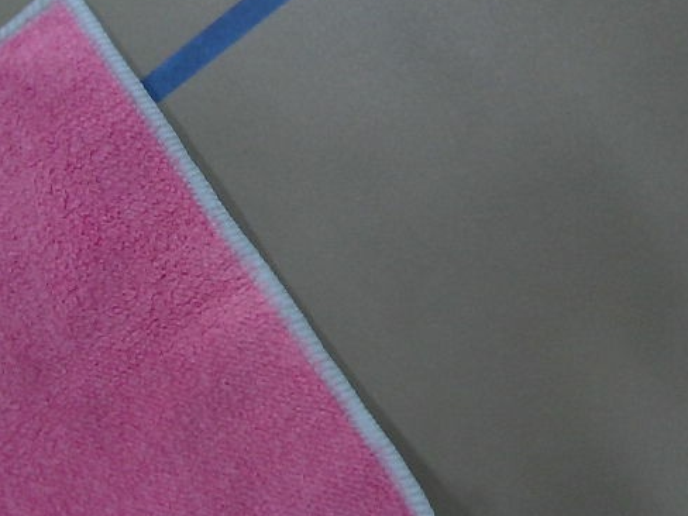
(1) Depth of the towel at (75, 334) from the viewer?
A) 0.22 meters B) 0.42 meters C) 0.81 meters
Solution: A
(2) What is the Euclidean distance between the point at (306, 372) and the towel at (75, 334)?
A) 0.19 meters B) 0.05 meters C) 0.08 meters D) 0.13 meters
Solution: C
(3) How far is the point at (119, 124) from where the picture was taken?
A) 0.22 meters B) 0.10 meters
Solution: A
